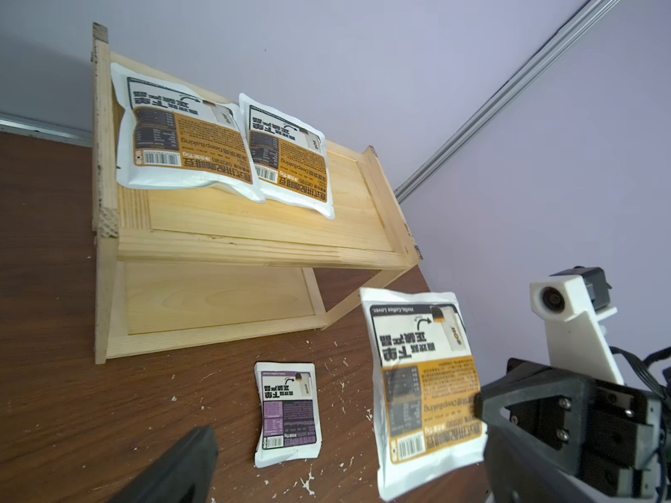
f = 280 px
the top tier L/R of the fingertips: left
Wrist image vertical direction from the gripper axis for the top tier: up
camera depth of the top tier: 8.3 in
